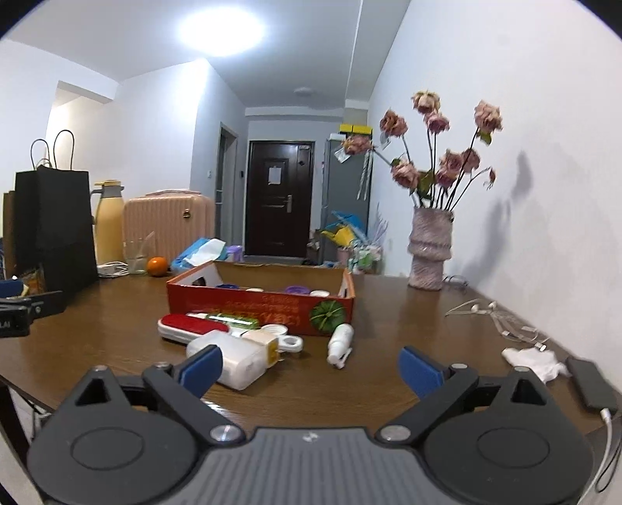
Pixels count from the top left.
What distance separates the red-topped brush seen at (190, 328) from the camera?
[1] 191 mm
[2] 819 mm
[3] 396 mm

3

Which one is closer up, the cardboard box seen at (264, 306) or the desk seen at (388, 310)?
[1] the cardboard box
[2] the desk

1

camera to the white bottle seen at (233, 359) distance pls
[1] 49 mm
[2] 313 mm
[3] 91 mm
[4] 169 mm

2

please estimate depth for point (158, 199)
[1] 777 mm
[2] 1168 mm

1

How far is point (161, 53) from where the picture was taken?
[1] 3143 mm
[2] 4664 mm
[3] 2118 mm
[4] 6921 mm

3

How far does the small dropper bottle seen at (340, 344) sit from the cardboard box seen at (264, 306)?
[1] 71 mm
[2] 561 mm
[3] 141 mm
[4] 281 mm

3

